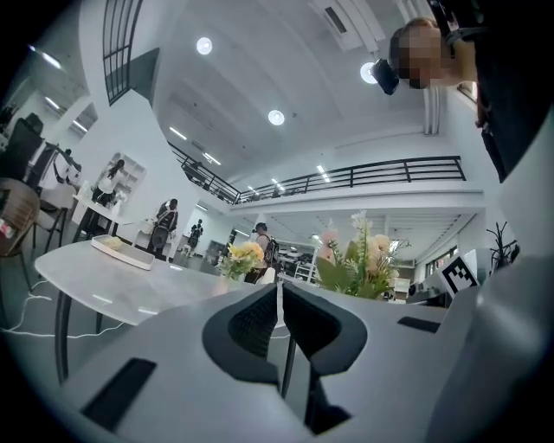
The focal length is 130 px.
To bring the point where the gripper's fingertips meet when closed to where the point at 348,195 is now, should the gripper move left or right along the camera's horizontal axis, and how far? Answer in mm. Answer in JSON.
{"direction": "right", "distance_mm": 1423}

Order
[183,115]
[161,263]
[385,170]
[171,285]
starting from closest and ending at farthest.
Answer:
[171,285] → [161,263] → [385,170] → [183,115]

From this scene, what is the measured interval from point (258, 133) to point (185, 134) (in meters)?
4.260

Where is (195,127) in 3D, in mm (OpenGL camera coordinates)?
(-4131, 4679, -5047)

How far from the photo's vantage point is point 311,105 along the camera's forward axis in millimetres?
3398

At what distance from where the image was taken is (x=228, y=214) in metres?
5.525

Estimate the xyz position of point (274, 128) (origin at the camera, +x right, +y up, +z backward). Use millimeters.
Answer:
(-126, 3667, -4530)

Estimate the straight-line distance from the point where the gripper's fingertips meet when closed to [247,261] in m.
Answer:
0.417

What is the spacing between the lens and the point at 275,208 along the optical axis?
12.401 ft

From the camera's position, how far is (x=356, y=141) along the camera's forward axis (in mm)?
3381

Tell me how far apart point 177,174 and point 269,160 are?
4108 millimetres

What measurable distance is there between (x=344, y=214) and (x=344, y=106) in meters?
3.461

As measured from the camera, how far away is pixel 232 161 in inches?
260.00

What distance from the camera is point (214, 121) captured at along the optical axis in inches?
186.83

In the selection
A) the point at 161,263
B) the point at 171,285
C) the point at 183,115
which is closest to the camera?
the point at 171,285

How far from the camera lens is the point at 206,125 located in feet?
16.143

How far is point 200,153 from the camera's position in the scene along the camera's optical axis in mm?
6490

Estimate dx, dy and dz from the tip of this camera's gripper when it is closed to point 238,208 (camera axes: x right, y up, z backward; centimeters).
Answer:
(-159.9, 57.8, -500.9)

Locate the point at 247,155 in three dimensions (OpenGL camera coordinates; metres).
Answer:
(-1.541, 3.294, -6.033)

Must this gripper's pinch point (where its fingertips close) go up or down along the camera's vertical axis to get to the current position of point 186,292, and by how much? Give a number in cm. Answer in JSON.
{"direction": "down", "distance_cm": 24.1}

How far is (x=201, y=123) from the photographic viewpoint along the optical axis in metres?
4.830

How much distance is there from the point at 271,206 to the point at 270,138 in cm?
319.5

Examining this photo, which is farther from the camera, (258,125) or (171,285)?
(258,125)

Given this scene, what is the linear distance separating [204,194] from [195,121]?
386.6 centimetres

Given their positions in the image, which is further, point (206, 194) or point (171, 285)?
point (206, 194)

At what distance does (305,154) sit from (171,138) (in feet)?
24.148

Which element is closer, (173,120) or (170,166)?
(170,166)
